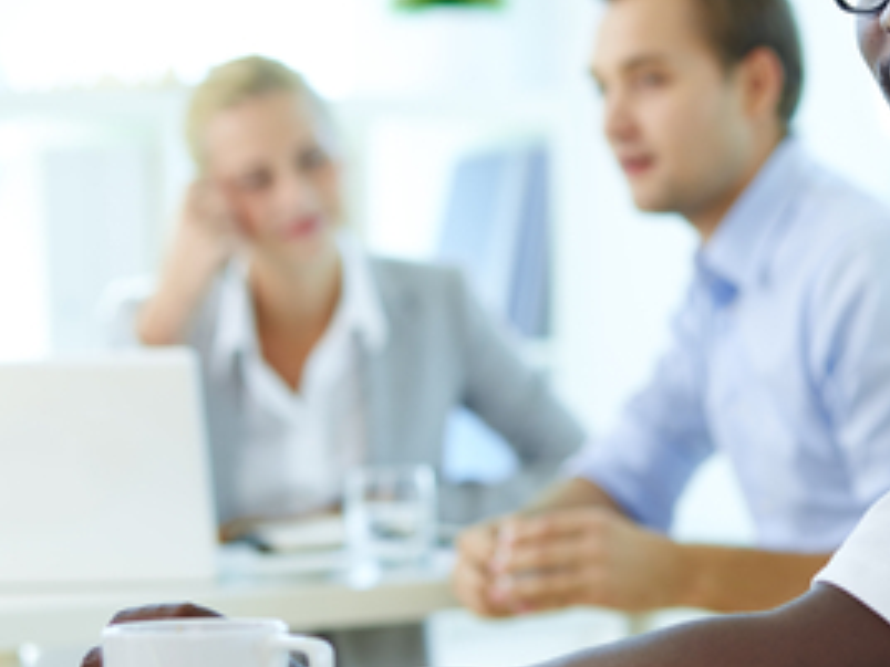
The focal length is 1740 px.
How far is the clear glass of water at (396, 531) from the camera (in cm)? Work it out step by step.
Opposite edges: (366, 465), (366, 586)
Actual span ≈ 15.4 cm
Apparent span = 586 − 465 = 121 px
Depth = focal length × actual span ÷ apparent span = 1740 × 15.4 ÷ 121 = 221.5 cm
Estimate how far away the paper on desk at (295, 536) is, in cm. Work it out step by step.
Opposite edges: (247, 539), (344, 528)
Actual span ≈ 12.9 cm
Apparent span = √((344 − 247)² + (539 − 528)²) = 98 px
Depth = focal length × actual span ÷ apparent span = 1740 × 12.9 ÷ 98 = 229.0 cm
